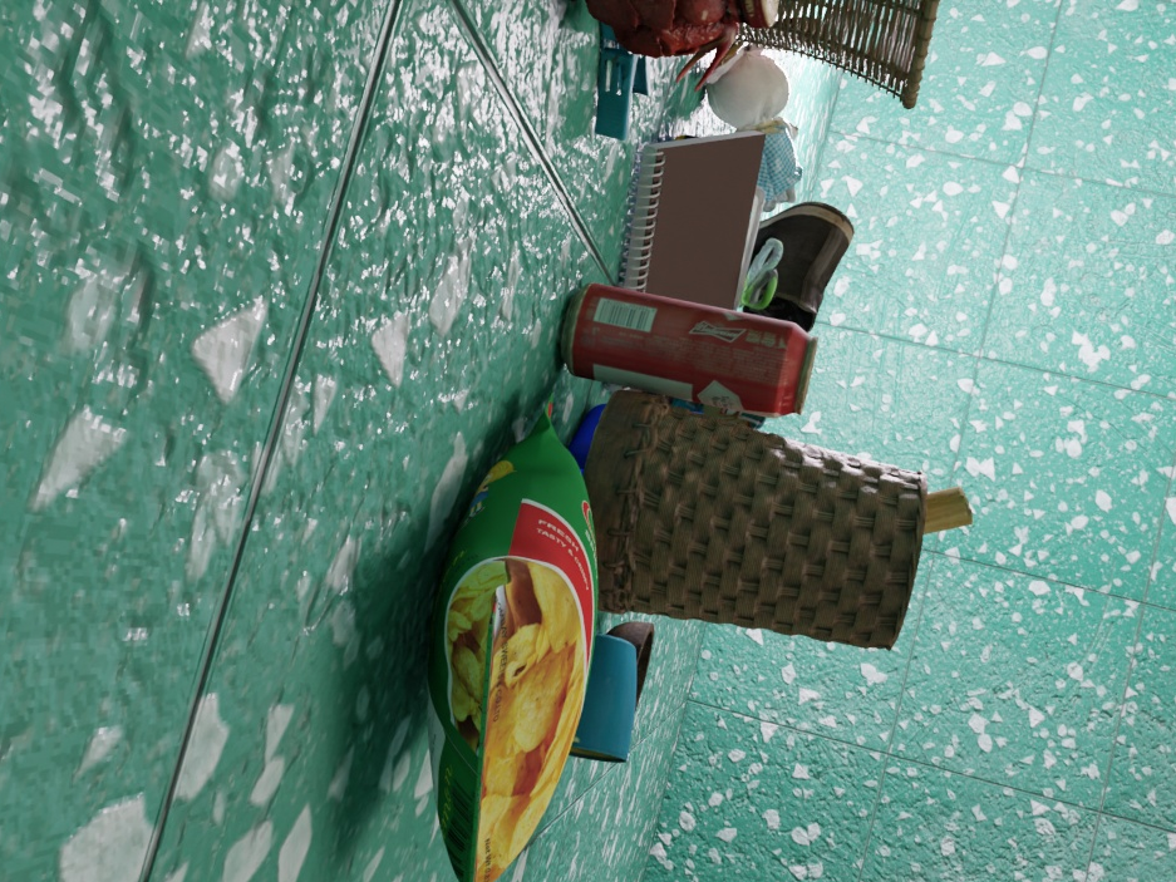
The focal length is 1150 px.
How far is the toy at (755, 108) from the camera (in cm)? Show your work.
Edges: (723, 62), (796, 200)
Actual size ≈ 15.1 cm
Size in the image = √((796 - 723)² + (200 - 62)²) = 156 px
Distance = focal length × actual size / size in the image = 1150 × 15.1 / 156 = 111.3 cm
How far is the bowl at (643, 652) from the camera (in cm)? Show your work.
Edges: (607, 632), (639, 702)
Actual size ≈ 8.2 cm
Size in the image = √((639 - 607)² + (702 - 632)²) = 77 px
Distance = focal length × actual size / size in the image = 1150 × 8.2 / 77 = 122.5 cm
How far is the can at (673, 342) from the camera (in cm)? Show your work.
Edges: (562, 327), (809, 376)
Actual size ≈ 17.3 cm
Size in the image = √((809 - 562)² + (376 - 327)²) = 252 px
Distance = focal length × actual size / size in the image = 1150 × 17.3 / 252 = 78.9 cm
